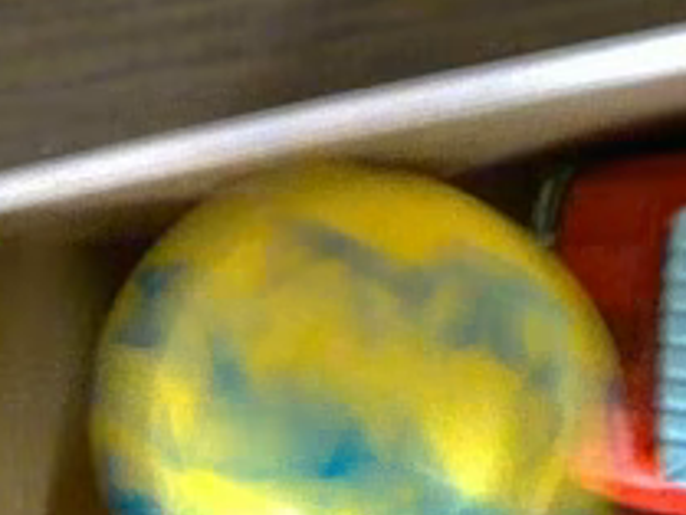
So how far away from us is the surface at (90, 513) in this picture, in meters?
Around 0.170 meters.
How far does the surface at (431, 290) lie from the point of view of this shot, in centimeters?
I'd estimate 14.0 centimeters.
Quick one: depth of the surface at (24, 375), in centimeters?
Close to 15.7 centimeters.
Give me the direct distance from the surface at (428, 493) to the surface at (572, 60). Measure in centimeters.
Best guess: 5.7 centimeters.
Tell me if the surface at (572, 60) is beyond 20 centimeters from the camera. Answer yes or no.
No.
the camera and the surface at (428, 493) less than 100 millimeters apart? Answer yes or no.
No.
